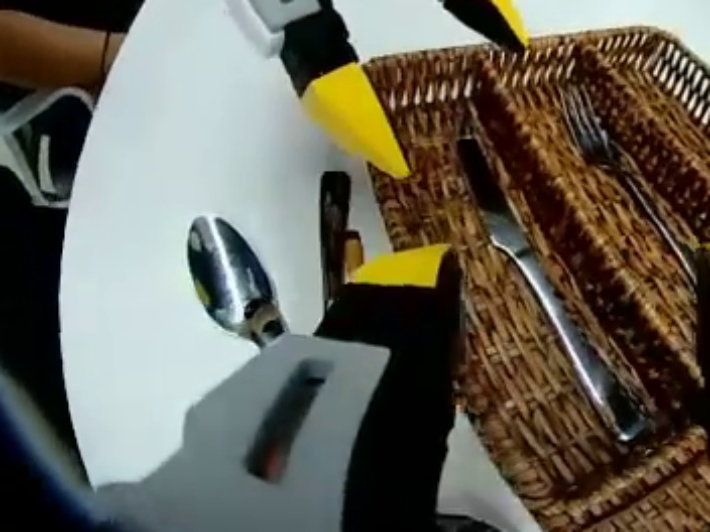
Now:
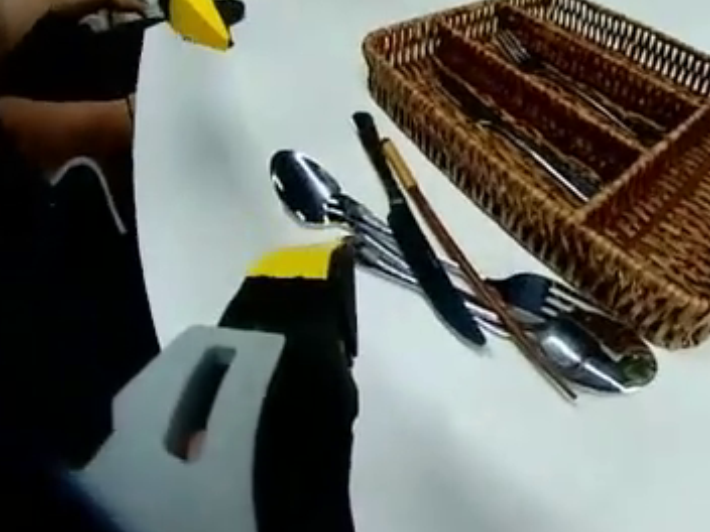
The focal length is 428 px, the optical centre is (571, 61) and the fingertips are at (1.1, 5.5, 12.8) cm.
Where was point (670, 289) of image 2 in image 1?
out of view
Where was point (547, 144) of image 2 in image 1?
[583, 308]
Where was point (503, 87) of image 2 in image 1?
[542, 203]
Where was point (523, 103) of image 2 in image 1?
[564, 239]
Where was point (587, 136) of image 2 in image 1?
[639, 331]
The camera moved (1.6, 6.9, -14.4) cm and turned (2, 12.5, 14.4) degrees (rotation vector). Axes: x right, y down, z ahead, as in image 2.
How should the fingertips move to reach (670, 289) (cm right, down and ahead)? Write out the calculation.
Match in image 1: out of view, so can't triangulate
Depth: about 18.0 cm
Right of the camera: about 4.8 cm
Down from the camera: about 10.9 cm
Offset = (right, down, depth) - fingertips = (4.8, 10.9, 18.0) - (1.1, 5.5, 12.8) = (3.7, 5.4, 5.2) cm
Between the fingers? no
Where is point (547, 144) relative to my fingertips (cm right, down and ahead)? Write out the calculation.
Match in image 1: (583, 308)
Lens distortion: too large to triangulate
Depth: about 33.5 cm
Right of the camera = (x - centre x) * depth / focal length = (547 - 571) * 33.5 / 428 = -1.9 cm
Down from the camera = (y - centre y) * depth / focal length = (144 - 61) * 33.5 / 428 = 6.5 cm
Offset = (right, down, depth) - fingertips = (-1.9, 6.5, 33.5) - (1.1, 5.5, 12.8) = (-3.0, 1.0, 20.7) cm
Between the fingers? no
